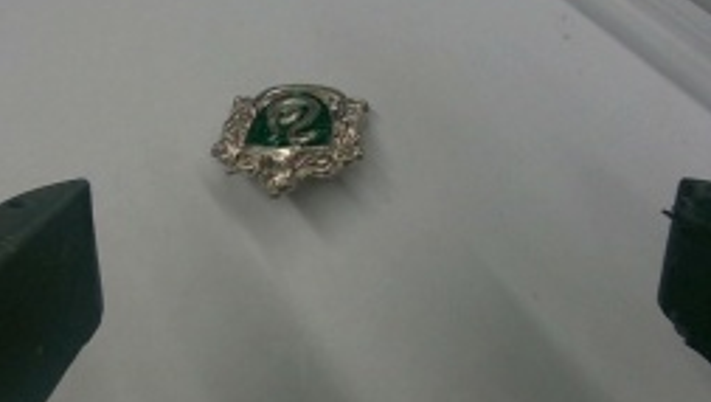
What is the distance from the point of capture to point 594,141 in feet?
0.476

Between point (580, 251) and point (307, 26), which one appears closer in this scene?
point (580, 251)

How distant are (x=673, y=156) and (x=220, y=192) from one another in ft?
0.344

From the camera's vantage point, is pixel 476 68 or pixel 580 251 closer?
pixel 580 251

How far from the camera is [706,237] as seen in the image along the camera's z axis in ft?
0.278

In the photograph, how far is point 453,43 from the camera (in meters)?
0.160

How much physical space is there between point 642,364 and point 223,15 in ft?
0.437

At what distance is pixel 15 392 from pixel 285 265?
69 millimetres

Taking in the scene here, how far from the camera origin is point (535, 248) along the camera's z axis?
13.5 centimetres

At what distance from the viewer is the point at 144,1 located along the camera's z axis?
173 mm

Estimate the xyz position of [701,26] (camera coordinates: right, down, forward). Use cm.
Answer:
(8.8, -4.5, 15.8)

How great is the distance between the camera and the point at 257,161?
13.3 centimetres

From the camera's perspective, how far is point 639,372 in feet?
0.402

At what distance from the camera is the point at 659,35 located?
158 mm

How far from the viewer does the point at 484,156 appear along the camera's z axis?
0.477ft

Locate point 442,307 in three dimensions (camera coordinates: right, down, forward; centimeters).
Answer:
(1.8, 2.2, 13.0)

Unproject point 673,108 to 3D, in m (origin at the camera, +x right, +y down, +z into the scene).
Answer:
(0.075, -0.022, 0.148)

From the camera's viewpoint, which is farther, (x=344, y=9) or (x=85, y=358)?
(x=344, y=9)

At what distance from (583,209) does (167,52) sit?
0.114 metres

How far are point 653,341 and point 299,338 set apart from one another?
2.77 inches

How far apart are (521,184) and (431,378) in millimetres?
48
